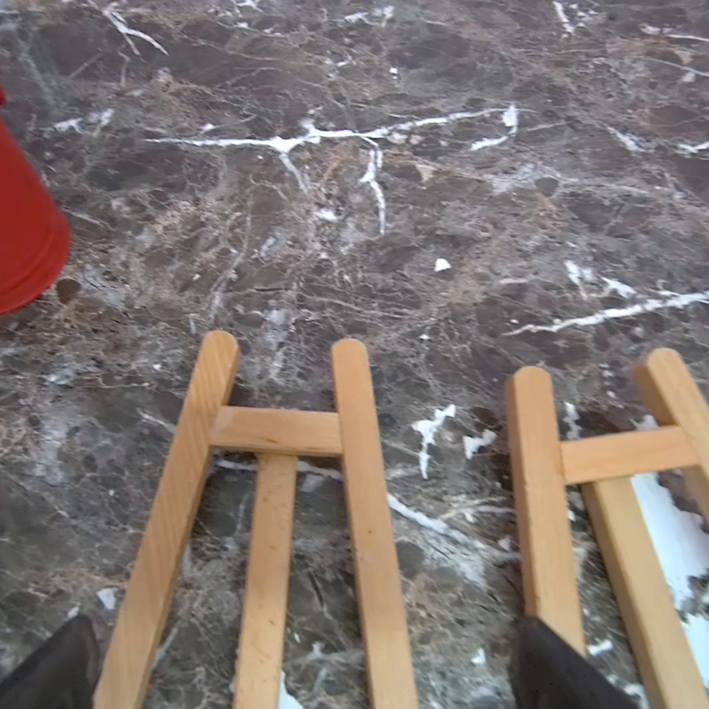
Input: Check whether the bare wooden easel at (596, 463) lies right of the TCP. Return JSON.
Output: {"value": true}
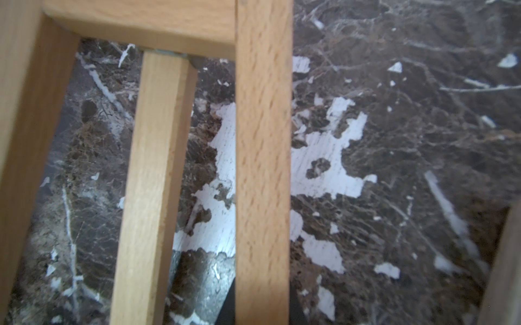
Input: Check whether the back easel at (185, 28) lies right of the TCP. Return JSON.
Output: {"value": false}
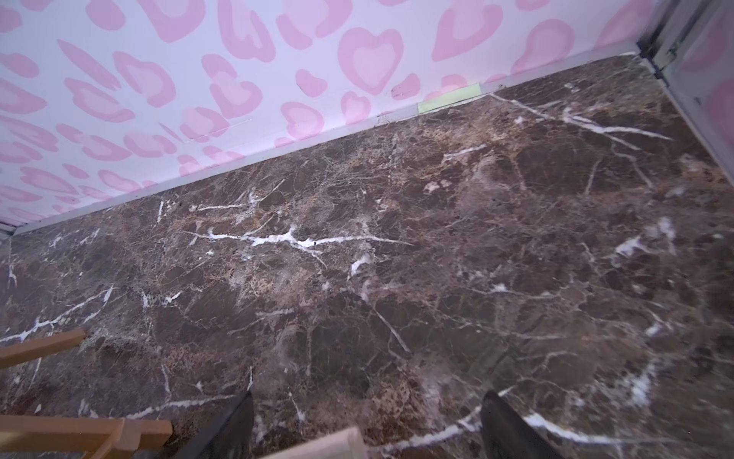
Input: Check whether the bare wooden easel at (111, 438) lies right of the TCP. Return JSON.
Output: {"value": false}
